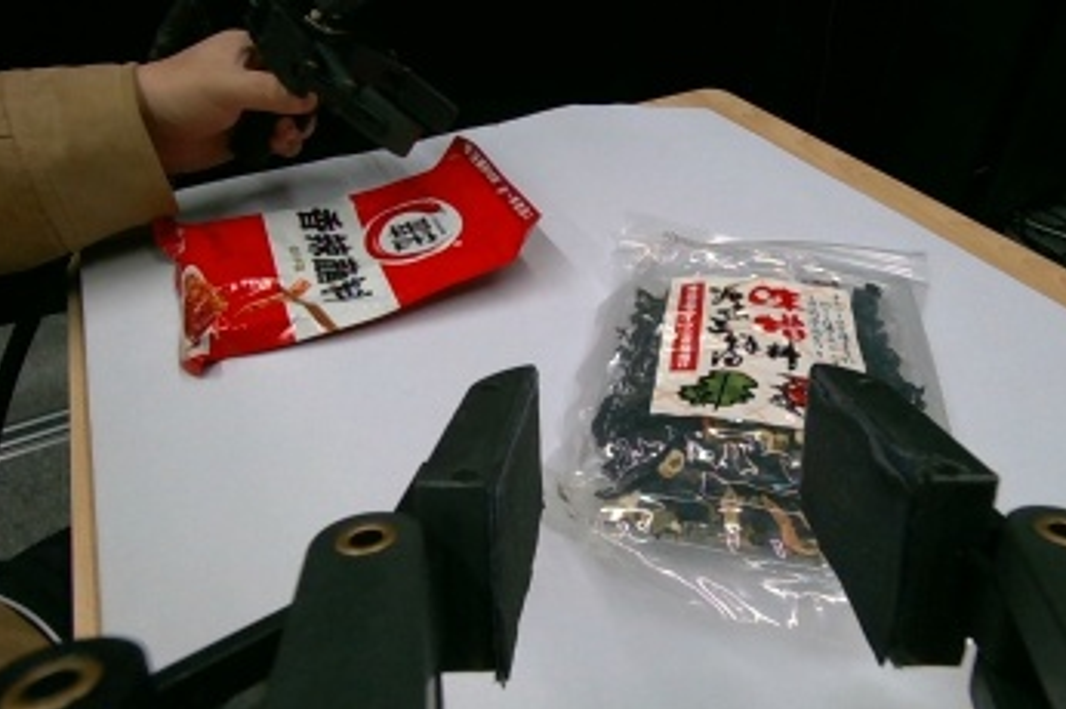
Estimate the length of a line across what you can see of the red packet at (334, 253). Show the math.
Physical size ≈ 20.6 cm
Edge pixels: (180, 298), (524, 198)
Apparent size = sqrt((524 - 180)^2 + (298 - 198)^2) = 358 px
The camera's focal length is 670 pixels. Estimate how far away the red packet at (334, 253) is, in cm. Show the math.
Depth = focal length * physical size / apparent size = 670 * 20.6 / 358 = 38.6 cm
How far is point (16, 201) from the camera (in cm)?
37.9
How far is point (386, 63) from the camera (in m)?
0.45
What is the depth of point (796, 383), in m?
0.31
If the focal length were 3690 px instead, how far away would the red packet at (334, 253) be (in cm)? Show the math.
Depth = focal length * physical size / apparent size = 3690 * 20.6 / 358 = 212.3 cm
